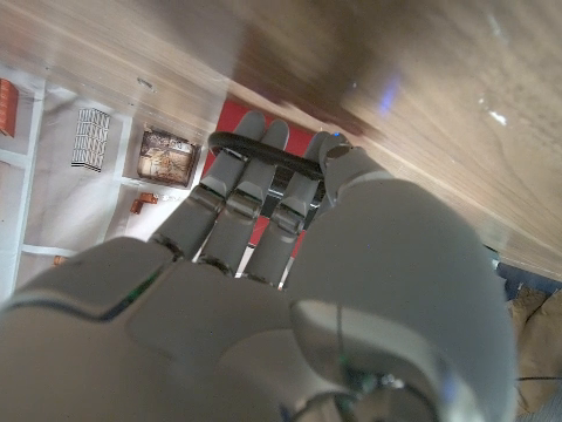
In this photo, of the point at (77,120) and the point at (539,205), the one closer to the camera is the point at (539,205).
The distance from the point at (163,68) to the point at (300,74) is 0.115 meters.
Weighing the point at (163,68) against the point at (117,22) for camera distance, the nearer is the point at (117,22).
